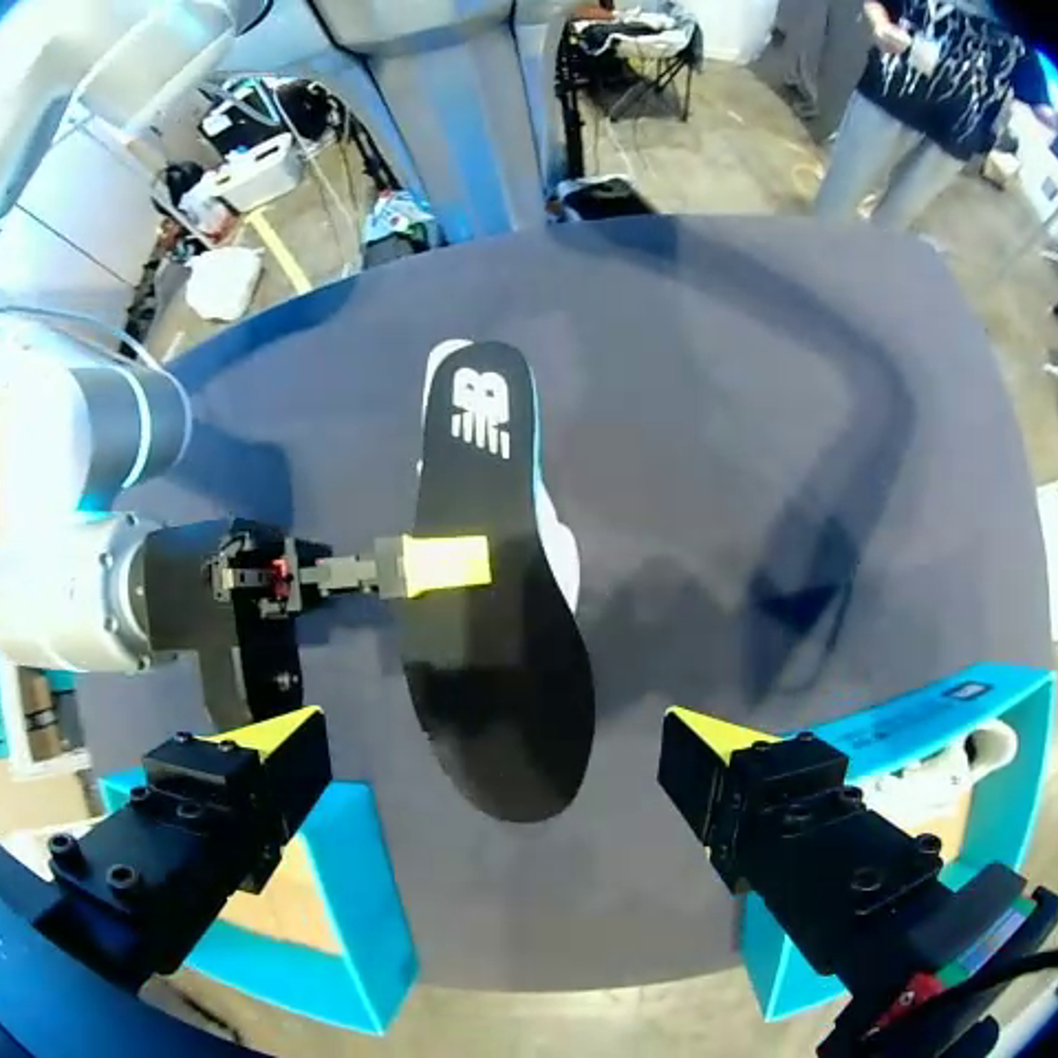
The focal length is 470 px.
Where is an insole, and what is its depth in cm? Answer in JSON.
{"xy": [492, 655], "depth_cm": 21.2}
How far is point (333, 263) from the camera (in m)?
1.511
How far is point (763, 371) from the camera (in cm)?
43.3
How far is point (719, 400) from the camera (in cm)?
43.9
